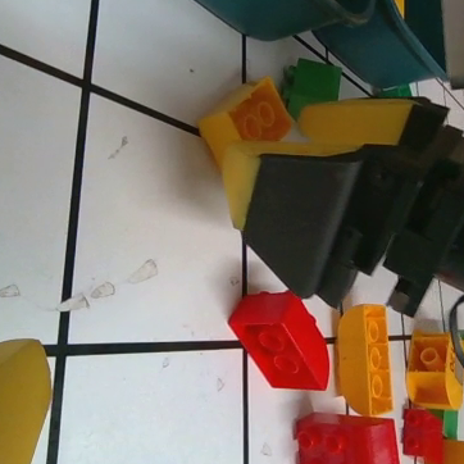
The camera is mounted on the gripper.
Taking the red lego at (273, 324) as the fixed target, in which direction, right or left, must the yellow lego at (364, 371) travel within the frame?
(A) right
(B) left
B
is the red lego at (273, 324) down or up from the orange lego at (253, 114) in the photo? select one
(A) up
(B) down
B
Which 3D move takes the yellow lego at (364, 371) to the orange lego at (253, 114), stated as camera left/right, up/down and forward/back distances?
(A) 65 mm left, 144 mm down, 42 mm back
(B) 65 mm right, 144 mm up, 42 mm back
(C) 65 mm left, 144 mm up, 42 mm back
(D) 65 mm right, 144 mm down, 42 mm back
C
